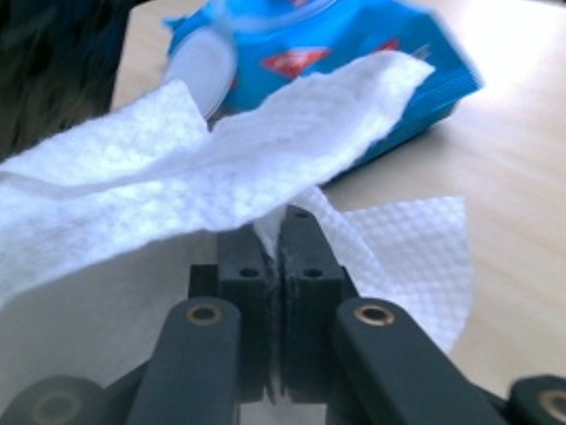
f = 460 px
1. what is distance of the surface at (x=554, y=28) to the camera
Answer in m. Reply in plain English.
That's 0.388 metres.
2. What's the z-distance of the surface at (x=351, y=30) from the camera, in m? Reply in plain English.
Estimated at 0.231 metres.
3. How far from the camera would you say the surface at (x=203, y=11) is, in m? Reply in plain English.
Roughly 0.314 metres.
